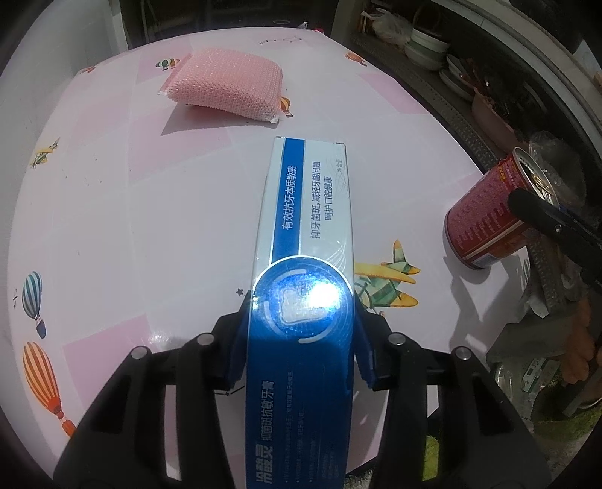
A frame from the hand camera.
Say the depth of point <196, 193>.
[A] 15 centimeters
[B] 7 centimeters
[A] 15 centimeters
i need the depth for point <131, 202>
[A] 14 centimeters
[B] 8 centimeters
[A] 14 centimeters
Please give distance of point <399, 54> from point <406, 201>.
[A] 89 centimeters
[B] 133 centimeters
[A] 89 centimeters
How far from point <196, 193> is point <459, 275>?
[A] 21 centimeters
[B] 30 centimeters
[C] 15 centimeters
[A] 21 centimeters
nearer the camera? point <406, 201> or point <284, 244>
[A] point <284, 244>
[B] point <406, 201>
[A] point <284, 244>
